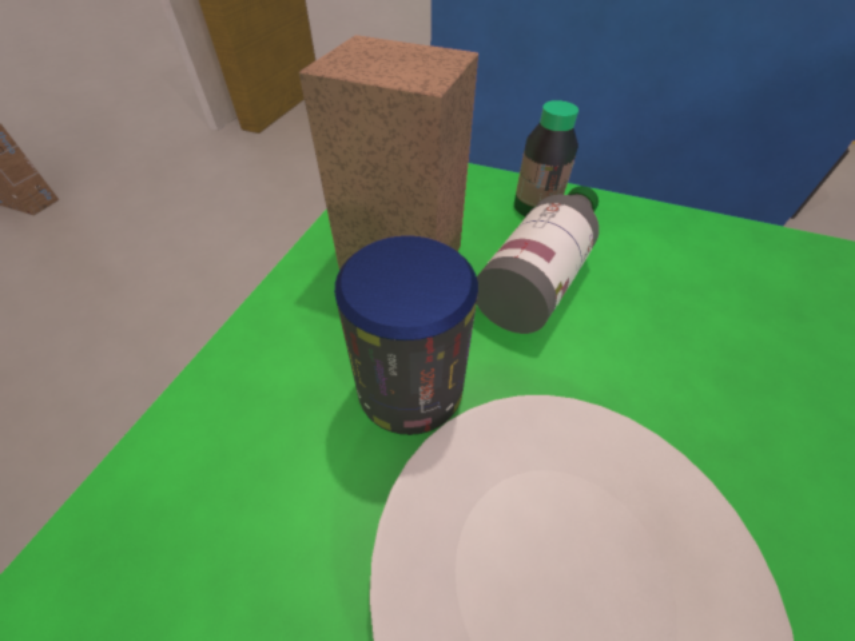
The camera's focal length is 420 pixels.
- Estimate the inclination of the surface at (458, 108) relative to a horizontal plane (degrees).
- about 90°
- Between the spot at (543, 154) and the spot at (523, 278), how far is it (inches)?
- about 6 inches
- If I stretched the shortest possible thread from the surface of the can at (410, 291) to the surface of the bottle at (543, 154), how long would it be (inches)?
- about 8 inches
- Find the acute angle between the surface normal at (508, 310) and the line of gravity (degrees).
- about 90°
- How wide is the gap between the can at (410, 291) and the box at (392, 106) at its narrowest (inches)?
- about 2 inches
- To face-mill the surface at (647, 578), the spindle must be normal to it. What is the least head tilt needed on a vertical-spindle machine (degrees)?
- about 0°
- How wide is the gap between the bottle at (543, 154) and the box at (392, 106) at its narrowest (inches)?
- about 3 inches
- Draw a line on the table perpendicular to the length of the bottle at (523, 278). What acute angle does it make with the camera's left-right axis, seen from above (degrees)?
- about 33°
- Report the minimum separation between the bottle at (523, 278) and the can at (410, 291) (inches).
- about 2 inches
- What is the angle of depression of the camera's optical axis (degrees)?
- about 50°
